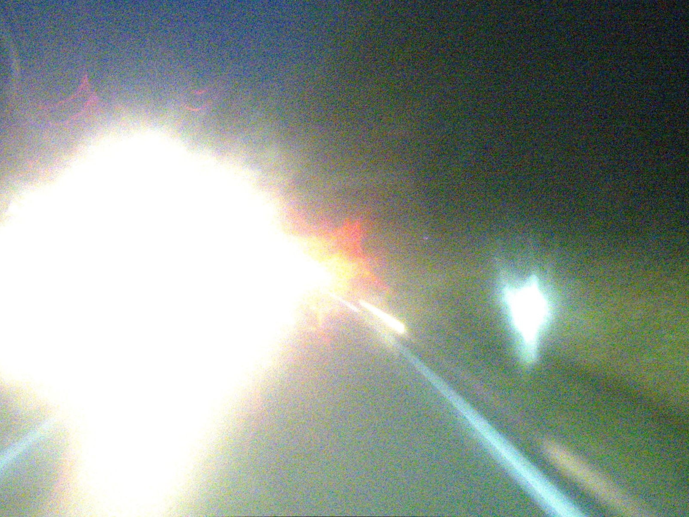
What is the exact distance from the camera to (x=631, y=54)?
27.3 m

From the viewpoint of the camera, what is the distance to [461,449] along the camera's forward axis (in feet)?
35.7

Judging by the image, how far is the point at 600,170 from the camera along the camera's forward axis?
31.1 meters

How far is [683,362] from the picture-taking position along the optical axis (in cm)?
1421

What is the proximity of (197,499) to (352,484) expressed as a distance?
109 cm

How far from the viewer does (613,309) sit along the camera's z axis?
19201mm

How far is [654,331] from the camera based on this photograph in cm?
1634

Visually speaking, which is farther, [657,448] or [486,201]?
[486,201]

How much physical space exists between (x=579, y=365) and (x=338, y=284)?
7938mm

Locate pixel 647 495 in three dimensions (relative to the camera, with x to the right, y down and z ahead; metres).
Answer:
(1.68, 1.31, 8.23)

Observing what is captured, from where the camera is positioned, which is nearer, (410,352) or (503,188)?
(410,352)

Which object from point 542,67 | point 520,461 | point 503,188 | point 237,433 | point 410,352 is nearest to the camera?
point 520,461

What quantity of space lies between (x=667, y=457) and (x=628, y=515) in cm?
136

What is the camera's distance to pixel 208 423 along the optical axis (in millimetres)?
11268

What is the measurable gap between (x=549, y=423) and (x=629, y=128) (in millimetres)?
16165

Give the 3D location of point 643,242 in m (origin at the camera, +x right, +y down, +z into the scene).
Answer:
(5.13, -0.27, 25.35)

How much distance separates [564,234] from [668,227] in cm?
1090

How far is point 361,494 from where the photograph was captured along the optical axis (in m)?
8.78

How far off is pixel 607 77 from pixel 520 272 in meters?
16.8

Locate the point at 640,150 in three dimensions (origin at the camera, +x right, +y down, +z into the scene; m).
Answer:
(6.17, -2.24, 30.75)

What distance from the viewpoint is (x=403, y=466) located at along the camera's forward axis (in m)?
9.75

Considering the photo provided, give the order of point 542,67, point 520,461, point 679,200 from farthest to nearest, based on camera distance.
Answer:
point 542,67 → point 679,200 → point 520,461

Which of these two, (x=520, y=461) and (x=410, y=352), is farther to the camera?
(x=410, y=352)
